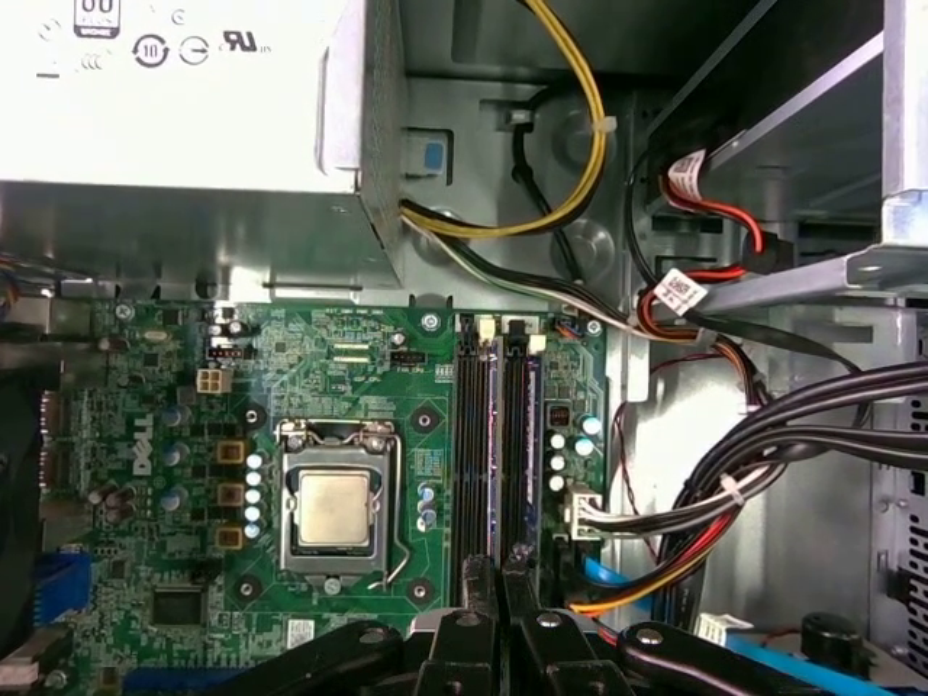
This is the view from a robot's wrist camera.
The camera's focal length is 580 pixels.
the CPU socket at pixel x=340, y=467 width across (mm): 48
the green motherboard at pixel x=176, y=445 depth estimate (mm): 247
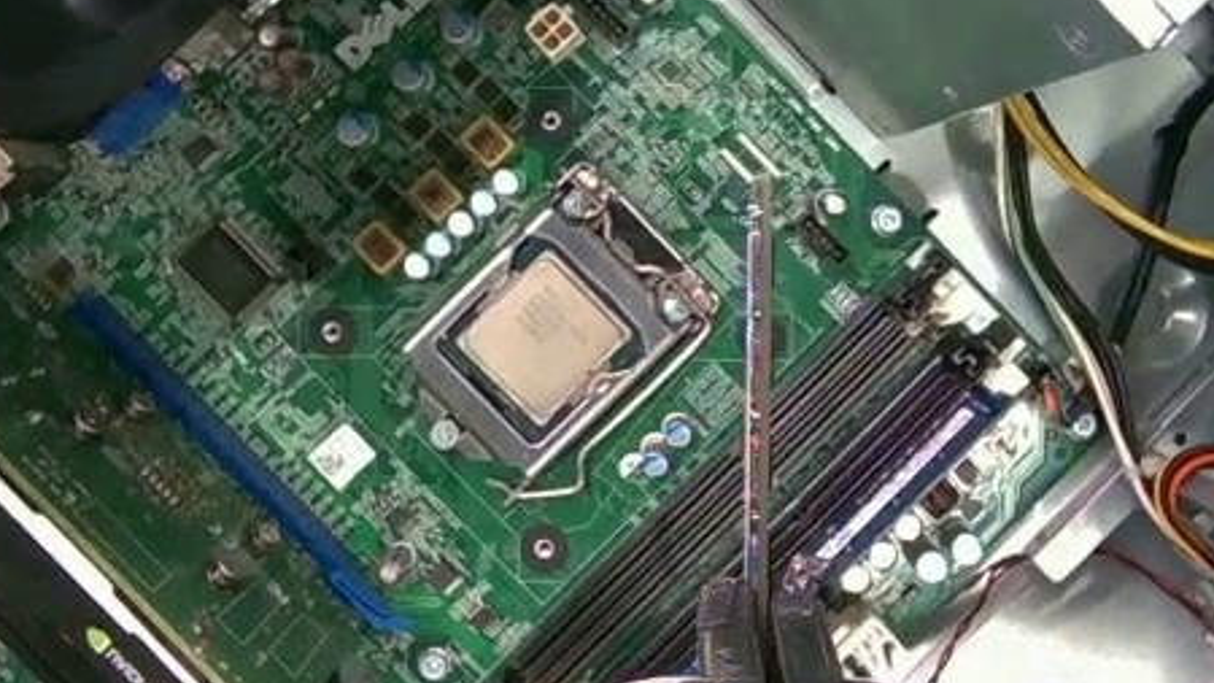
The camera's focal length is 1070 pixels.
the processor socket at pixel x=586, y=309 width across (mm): 67
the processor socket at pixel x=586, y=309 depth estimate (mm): 262
